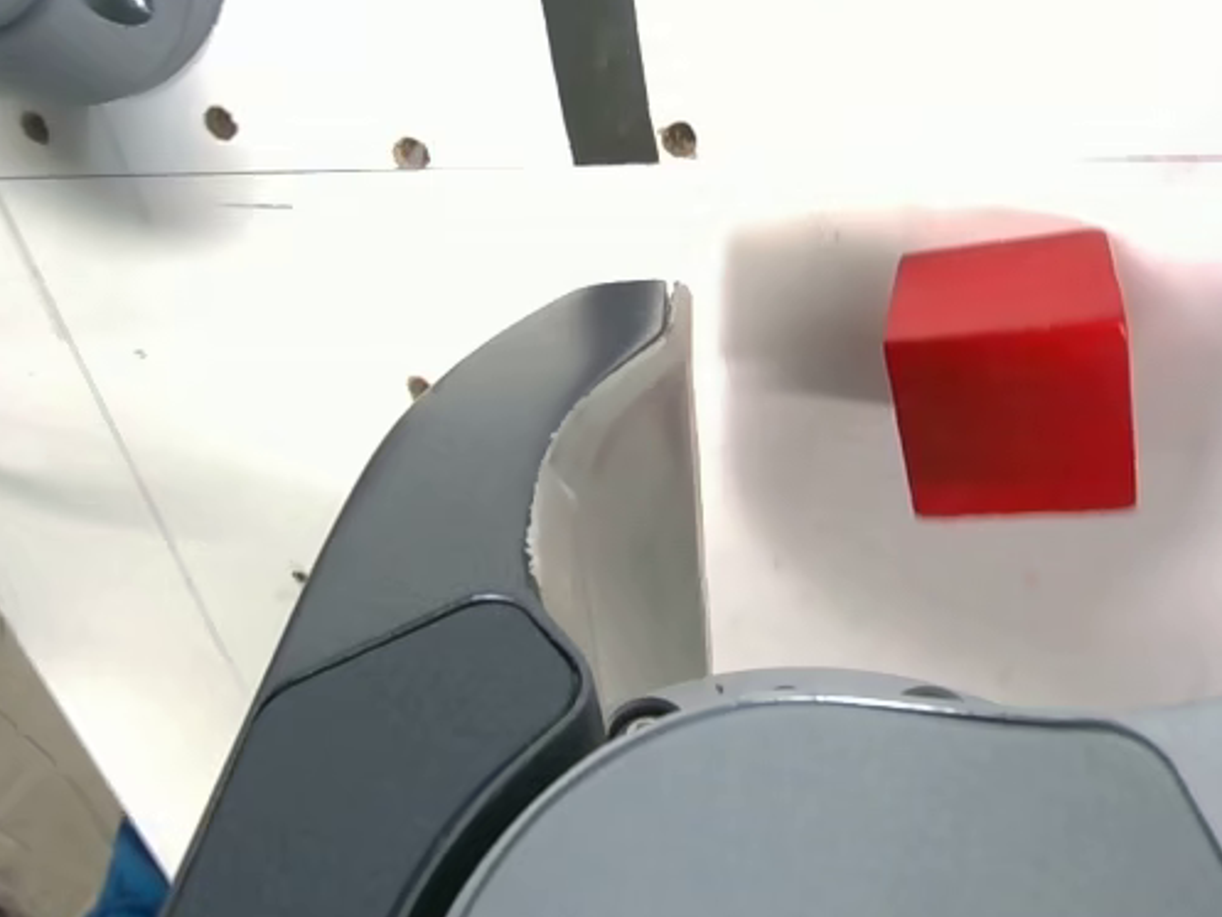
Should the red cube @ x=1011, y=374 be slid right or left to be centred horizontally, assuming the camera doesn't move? Left
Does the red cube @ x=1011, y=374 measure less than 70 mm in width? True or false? True
